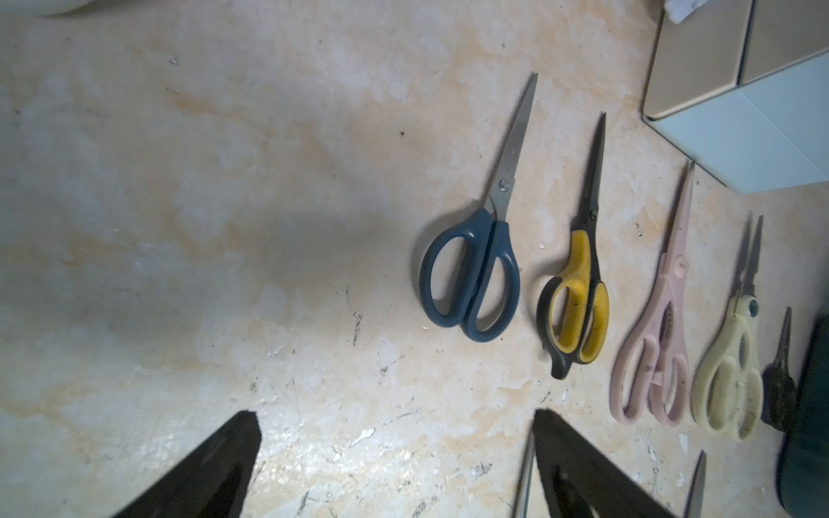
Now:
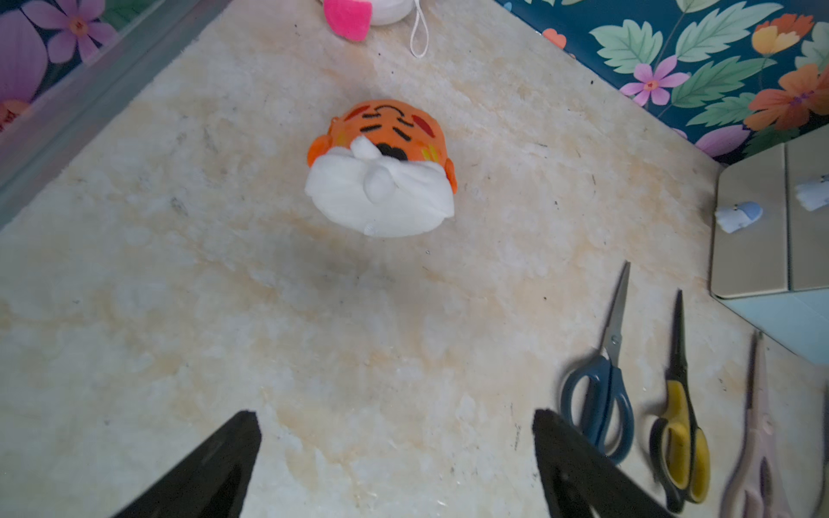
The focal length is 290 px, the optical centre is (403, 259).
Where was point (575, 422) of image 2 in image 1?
[438, 295]
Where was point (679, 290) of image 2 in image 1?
[602, 114]
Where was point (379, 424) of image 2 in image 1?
[112, 345]
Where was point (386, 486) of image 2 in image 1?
[140, 423]
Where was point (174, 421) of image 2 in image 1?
out of view
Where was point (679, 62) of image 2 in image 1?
out of view
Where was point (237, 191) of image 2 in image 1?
out of view
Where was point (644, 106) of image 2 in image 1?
out of view
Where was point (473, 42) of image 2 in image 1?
out of view
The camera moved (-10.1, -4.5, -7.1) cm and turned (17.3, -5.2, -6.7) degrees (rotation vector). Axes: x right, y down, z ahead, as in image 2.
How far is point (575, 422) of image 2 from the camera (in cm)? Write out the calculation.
In image 1: (438, 295)
Lens distortion: small, but non-square pixels can throw off triangulation
Depth ≈ 22.5 cm
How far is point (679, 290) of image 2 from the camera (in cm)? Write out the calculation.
In image 1: (602, 114)
Lens distortion: small, but non-square pixels can throw off triangulation
Depth ≈ 28.9 cm
